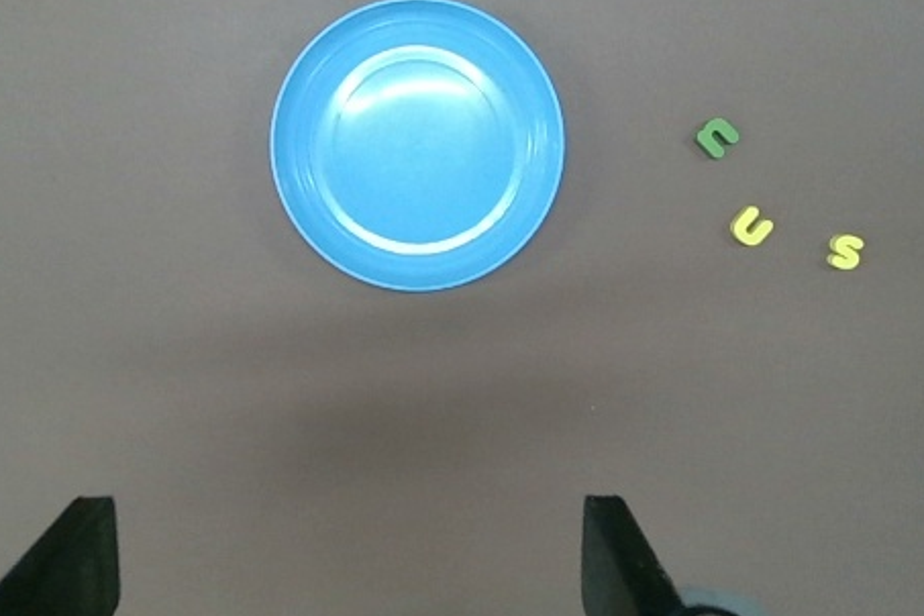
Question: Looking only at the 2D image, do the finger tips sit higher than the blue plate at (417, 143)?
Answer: No.

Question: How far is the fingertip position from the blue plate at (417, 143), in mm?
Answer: 401 mm.

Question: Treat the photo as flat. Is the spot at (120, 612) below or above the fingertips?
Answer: Below.

